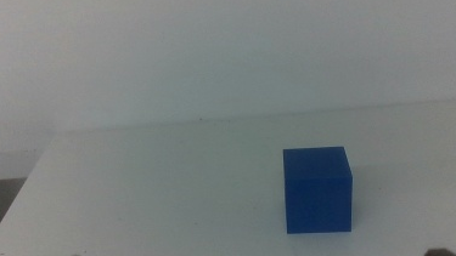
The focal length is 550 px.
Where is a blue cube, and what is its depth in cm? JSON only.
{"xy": [316, 189], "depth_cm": 40.5}
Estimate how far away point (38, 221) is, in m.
0.483
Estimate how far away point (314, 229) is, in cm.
42.9
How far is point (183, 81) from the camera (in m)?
0.619
